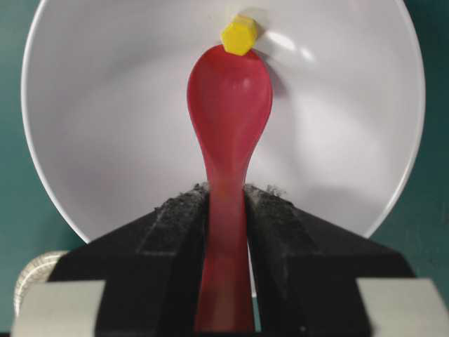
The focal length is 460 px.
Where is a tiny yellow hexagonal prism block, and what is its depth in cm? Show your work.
Position in the image: (240, 35)
Opposite edges: (226, 51), (254, 20)
Span in pixels = √((254 − 226)² + (51 − 20)²) = 42 px
True span ≈ 1.8 cm
Depth = focal length × true span ÷ span in pixels = 460 × 1.8 ÷ 42 = 19.7 cm
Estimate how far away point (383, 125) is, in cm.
18.8
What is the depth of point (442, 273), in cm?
24.9
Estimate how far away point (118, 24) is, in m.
0.205
